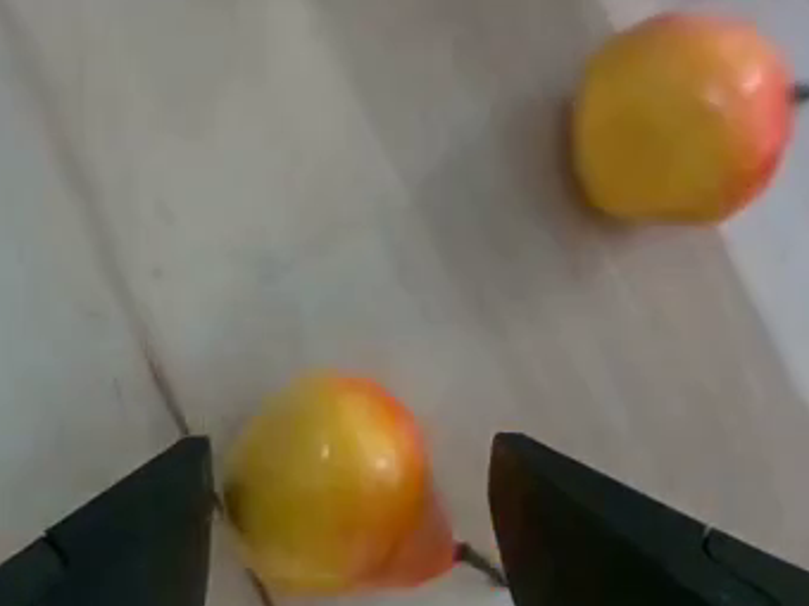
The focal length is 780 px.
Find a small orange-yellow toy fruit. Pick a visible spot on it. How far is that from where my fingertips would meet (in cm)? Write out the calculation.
Where the fingertips would meet: pixel (371, 476), depth ≈ 10.9 cm
Small orange-yellow toy fruit: pixel (688, 98), depth ≈ 10.3 cm
Ahead = object depth − fingertip depth = 10.3 − 10.9 = -0.6 cm
Right of the fingertips ≈ 4.2 cm
Down from the fingertips ≈ -5.1 cm
Straight-line distance = √(ahead² + right² + down²) = √((-0.6)² + 4.2² + (-5.1)²) = 6.6 cm
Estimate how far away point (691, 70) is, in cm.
10.3
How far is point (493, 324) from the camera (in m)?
0.127
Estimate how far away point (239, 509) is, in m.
0.113
